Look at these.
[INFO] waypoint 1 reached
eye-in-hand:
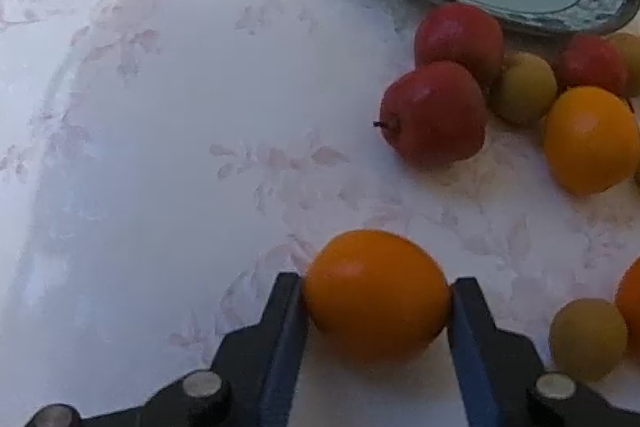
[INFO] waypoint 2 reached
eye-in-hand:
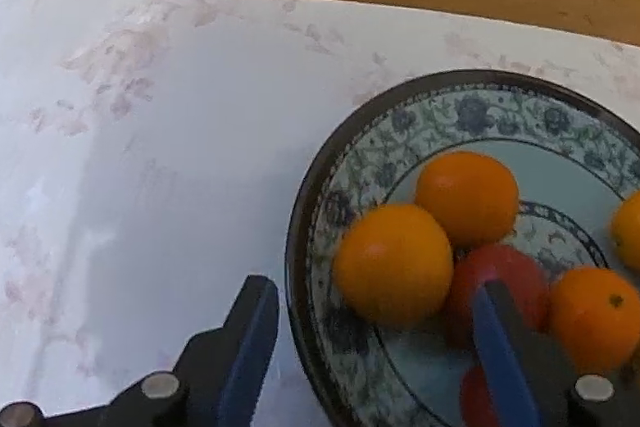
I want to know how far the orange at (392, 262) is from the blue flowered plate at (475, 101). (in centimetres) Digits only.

9.5

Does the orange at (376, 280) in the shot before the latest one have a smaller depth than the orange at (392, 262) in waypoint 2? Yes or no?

yes

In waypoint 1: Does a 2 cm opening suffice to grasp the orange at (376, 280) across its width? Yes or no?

no

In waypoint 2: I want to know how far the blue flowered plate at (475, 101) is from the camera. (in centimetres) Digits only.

20.2

